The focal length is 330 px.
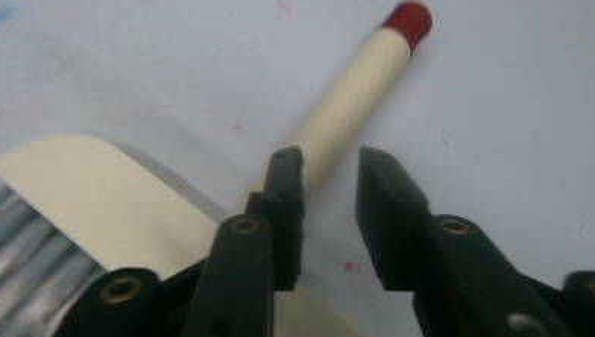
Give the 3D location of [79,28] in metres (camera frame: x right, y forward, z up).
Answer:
(-0.106, 0.160, 0.069)

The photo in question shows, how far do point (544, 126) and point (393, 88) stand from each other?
3.15 inches

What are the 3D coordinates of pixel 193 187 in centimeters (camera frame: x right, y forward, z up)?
(-4.2, 13.4, -0.8)

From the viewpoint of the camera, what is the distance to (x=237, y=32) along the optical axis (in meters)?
0.170

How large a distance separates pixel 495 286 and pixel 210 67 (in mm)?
146

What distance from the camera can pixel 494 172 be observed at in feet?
0.498

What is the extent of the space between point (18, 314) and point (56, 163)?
4.7cm

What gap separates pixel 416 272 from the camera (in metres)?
0.077

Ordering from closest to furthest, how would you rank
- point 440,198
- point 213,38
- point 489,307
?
point 489,307 < point 440,198 < point 213,38

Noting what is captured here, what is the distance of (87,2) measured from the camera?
0.550 feet

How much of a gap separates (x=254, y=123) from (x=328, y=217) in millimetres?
54

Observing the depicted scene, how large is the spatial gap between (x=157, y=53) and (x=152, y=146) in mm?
50

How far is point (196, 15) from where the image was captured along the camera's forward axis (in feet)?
0.562

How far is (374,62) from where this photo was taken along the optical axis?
0.153m

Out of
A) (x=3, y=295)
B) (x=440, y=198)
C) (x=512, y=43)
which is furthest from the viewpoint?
(x=512, y=43)

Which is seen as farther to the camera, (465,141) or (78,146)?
(465,141)

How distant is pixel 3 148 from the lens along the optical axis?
0.133 meters

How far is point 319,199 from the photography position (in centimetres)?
13.8

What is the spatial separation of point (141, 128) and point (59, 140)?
0.104ft

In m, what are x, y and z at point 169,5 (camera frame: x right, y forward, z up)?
(-0.067, 0.173, 0.086)

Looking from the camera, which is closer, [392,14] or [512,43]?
[392,14]

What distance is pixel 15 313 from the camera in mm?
98

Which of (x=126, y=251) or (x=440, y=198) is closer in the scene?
(x=126, y=251)
